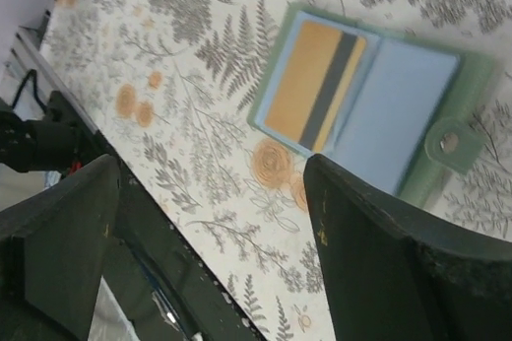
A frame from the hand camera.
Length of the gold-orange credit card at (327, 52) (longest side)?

3in

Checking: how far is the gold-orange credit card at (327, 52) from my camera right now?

12in

